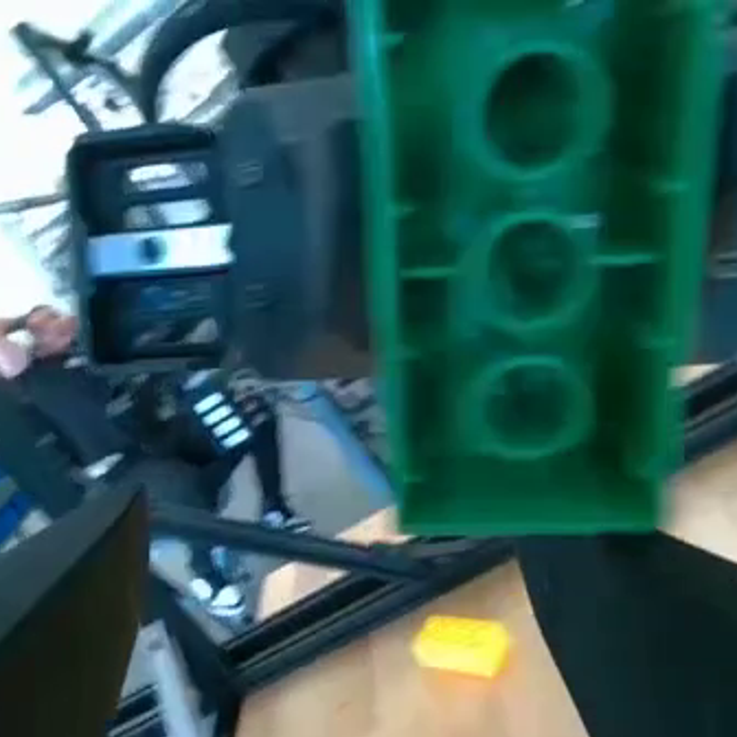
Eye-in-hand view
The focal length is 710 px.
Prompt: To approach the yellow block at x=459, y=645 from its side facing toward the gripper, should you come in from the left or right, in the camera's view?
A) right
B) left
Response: B) left

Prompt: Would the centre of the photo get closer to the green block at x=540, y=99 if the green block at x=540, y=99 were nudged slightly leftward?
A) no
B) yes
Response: B) yes

